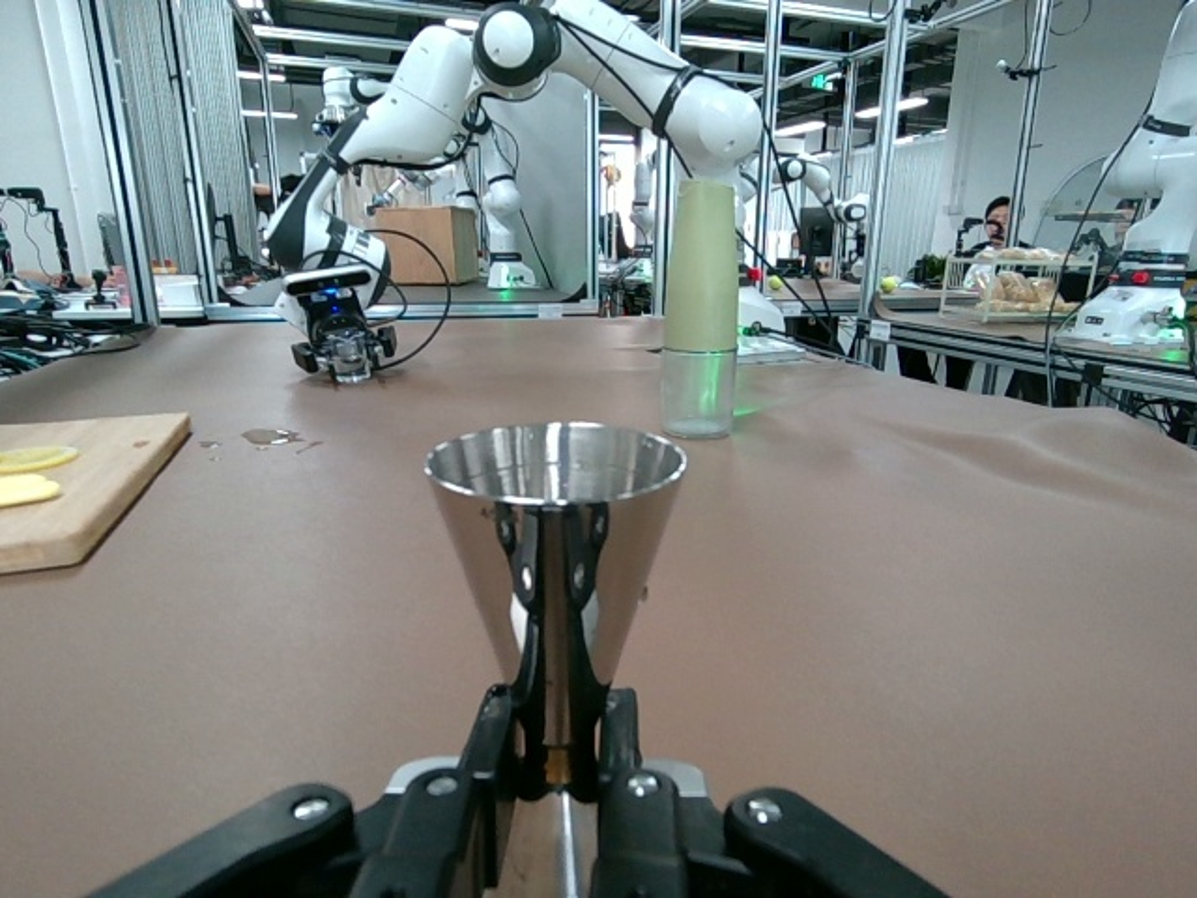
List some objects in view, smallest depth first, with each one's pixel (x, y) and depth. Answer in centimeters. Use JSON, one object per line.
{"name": "yellow slice", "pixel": [28, 489], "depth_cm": 46.1}
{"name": "yellow slice", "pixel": [27, 459], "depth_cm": 53.3}
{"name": "wooden cutting board", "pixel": [118, 457], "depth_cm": 55.4}
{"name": "light green cylinder", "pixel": [702, 287], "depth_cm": 66.6}
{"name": "glass cup", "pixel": [698, 388], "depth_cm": 69.1}
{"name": "white wire basket", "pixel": [1007, 285], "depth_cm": 189.5}

